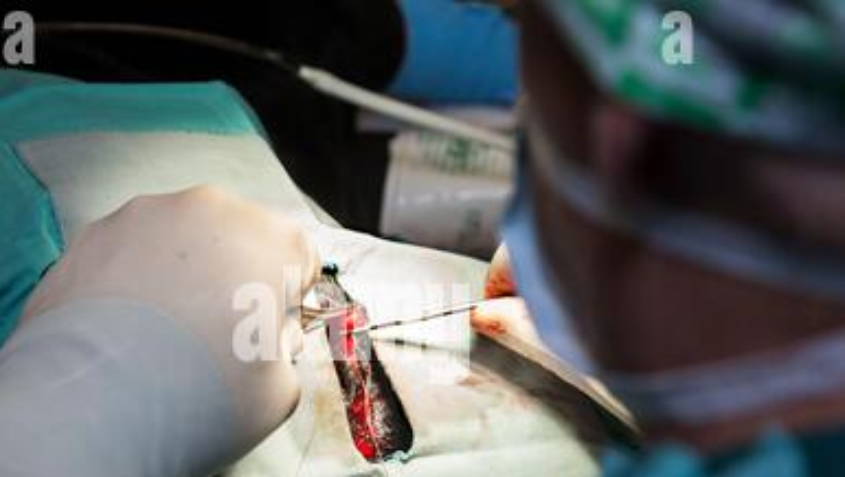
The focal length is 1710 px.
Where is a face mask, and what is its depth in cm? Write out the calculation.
Position in the image: (541, 286)
Opposite edges: (521, 183), (580, 372)
Size in the image = sqrt((580 - 521)^2 + (372 - 183)^2) = 198 px
Physical size: about 7.2 cm
Depth = focal length * physical size / size in the image = 1710 * 7.2 / 198 = 62.2 cm
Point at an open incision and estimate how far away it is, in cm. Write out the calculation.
Position in the image: (363, 379)
Opposite edges: (325, 273), (391, 458)
Size in the image = sqrt((391 - 325)^2 + (458 - 273)^2) = 196 px
Physical size: about 9.9 cm
Depth = focal length * physical size / size in the image = 1710 * 9.9 / 196 = 86.4 cm
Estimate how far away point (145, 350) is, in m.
0.750
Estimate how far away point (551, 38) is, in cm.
56.6
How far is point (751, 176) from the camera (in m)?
0.532
